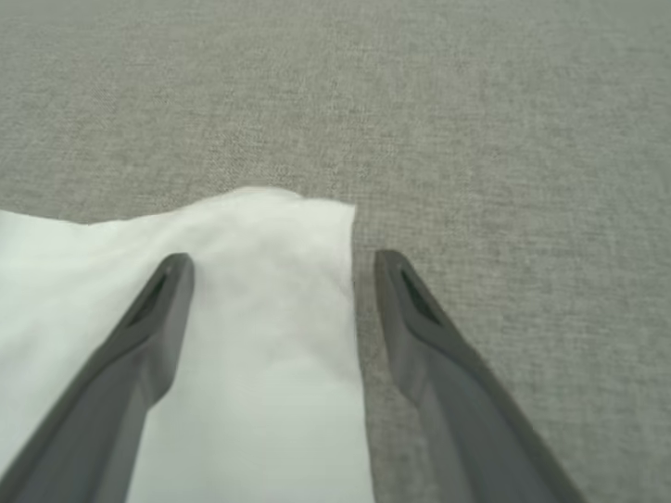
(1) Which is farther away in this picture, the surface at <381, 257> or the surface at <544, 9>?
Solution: the surface at <544, 9>
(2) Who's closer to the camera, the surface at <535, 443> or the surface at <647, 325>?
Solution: the surface at <535, 443>
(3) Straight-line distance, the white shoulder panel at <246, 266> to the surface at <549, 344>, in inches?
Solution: 2.8 inches
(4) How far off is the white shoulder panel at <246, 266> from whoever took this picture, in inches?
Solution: 4.4 inches
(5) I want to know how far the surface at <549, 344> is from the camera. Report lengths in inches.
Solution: 4.3 inches
